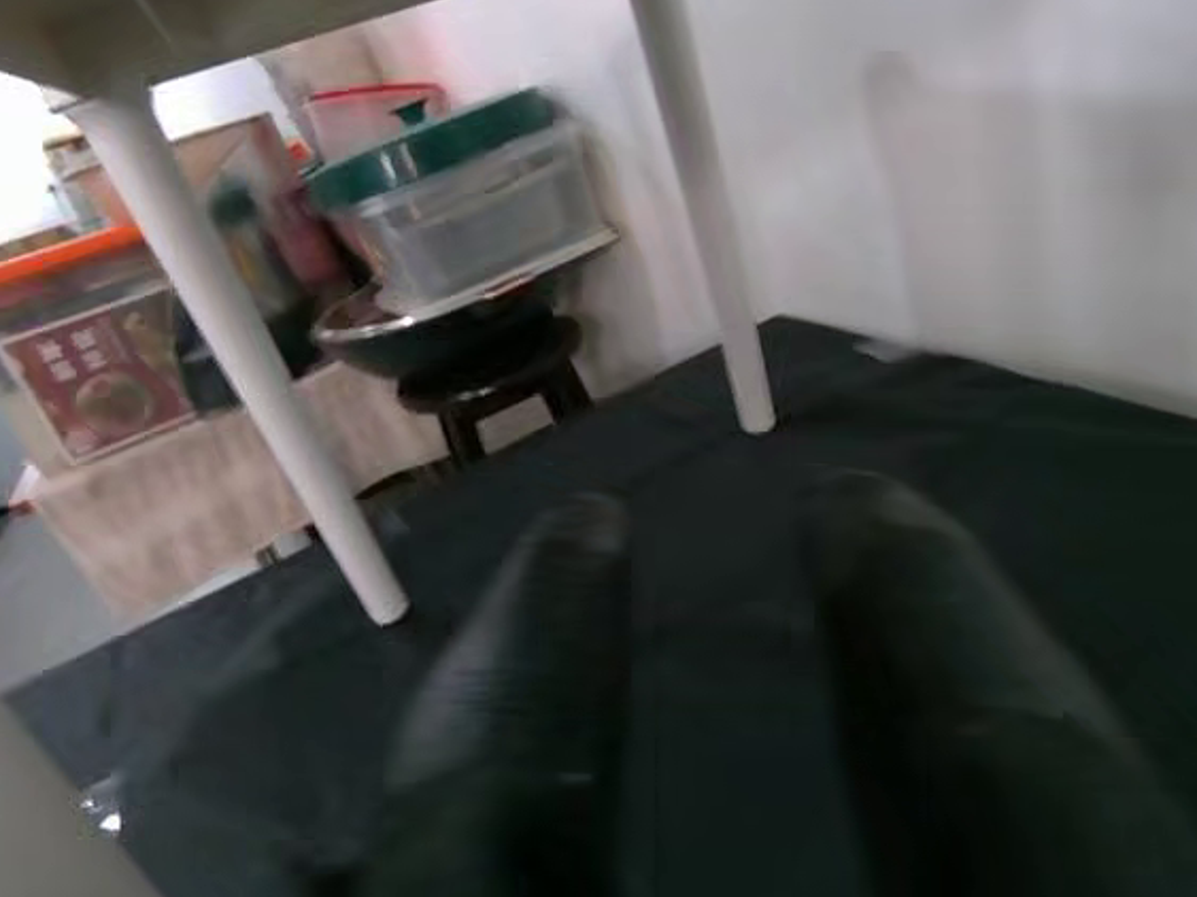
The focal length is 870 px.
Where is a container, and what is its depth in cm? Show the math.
Pixel: (75, 362)
Edge pixels: (46, 249), (108, 450)
Apparent span = sqrt((108 - 46)^2 + (450 - 249)^2) = 210 px
Actual span ≈ 28.3 cm
Distance from the camera = focal length * actual span / apparent span = 870 * 28.3 / 210 = 117.2 cm
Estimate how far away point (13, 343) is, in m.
1.133
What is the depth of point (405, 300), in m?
1.091
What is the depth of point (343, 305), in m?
1.215
